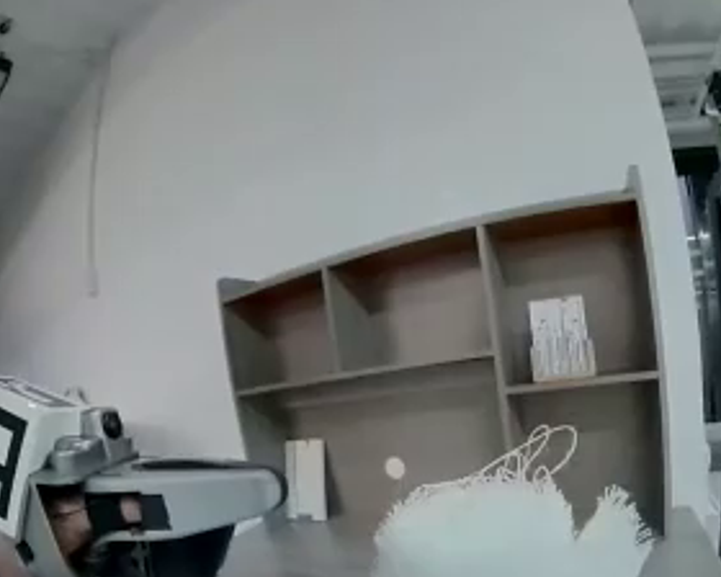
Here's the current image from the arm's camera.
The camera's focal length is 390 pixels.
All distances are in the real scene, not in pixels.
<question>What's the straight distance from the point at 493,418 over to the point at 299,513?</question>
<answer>563 mm.</answer>
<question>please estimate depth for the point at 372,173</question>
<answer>936 mm.</answer>
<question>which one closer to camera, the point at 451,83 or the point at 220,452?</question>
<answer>The point at 451,83.</answer>
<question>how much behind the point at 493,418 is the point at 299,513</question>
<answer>187 mm.</answer>
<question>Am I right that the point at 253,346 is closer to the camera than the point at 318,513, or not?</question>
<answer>No.</answer>
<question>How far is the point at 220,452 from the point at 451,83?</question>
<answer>1142 mm.</answer>
